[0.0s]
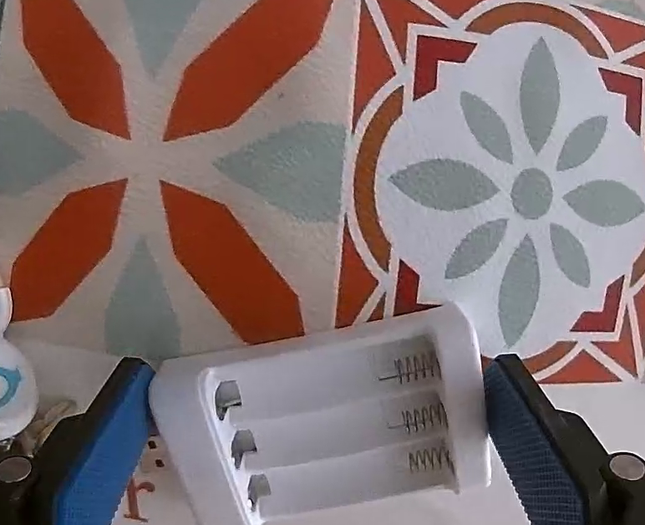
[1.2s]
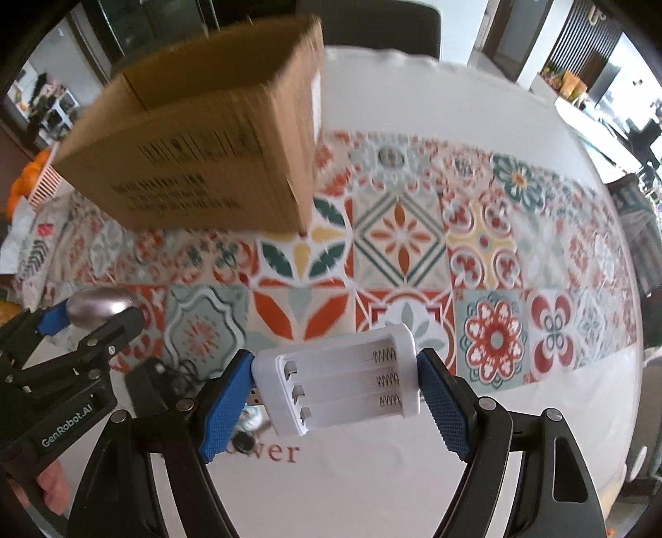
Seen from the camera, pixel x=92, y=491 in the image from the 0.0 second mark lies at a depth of 7.9 centimeters.
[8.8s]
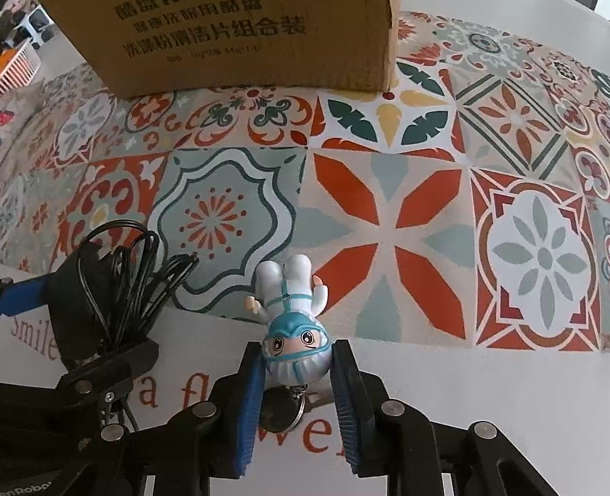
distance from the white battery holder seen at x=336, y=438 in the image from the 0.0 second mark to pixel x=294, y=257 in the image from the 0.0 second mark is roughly 4.4 centimeters
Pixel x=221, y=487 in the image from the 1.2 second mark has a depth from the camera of 16.5 centimeters.
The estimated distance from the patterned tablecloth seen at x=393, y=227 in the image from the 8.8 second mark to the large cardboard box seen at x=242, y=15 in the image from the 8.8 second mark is 14.2 centimeters.
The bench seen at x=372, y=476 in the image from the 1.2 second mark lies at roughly 17.1 centimeters from the camera.
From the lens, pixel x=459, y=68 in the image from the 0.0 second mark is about 10.8 centimeters away.
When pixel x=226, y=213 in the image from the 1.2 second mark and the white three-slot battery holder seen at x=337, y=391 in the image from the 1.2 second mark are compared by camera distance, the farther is pixel x=226, y=213 in the image from the 1.2 second mark.
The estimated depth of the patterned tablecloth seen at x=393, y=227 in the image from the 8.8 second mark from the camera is 14.5 centimeters.
